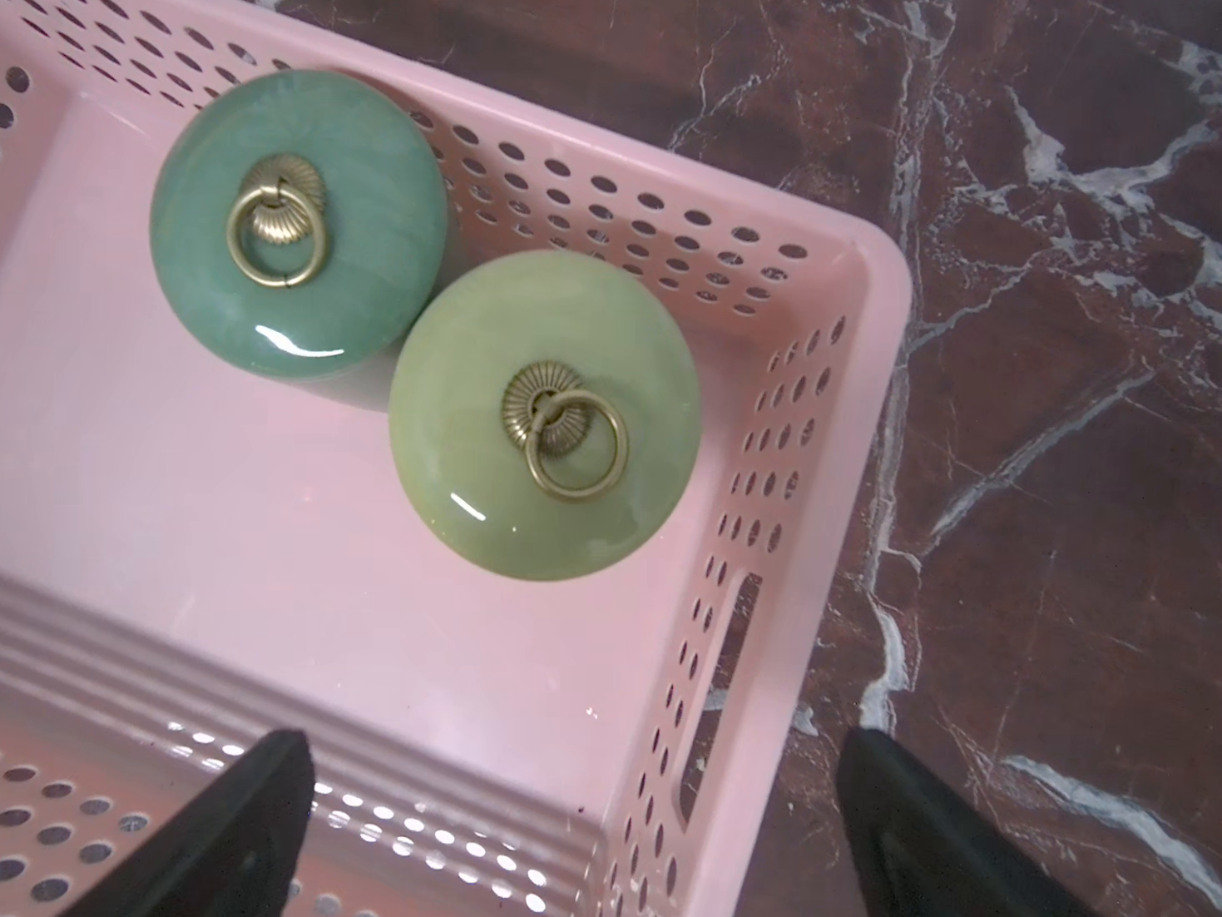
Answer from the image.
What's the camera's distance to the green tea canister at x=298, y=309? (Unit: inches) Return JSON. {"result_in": 5.6}
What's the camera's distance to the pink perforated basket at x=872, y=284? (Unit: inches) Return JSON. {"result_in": 5.9}
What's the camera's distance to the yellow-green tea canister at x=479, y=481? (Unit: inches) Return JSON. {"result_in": 5.3}
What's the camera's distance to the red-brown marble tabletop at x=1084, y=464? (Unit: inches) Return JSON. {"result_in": 9.0}
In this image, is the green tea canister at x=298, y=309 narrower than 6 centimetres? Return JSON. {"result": false}
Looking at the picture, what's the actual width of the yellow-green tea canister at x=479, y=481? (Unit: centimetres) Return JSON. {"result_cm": 7.9}
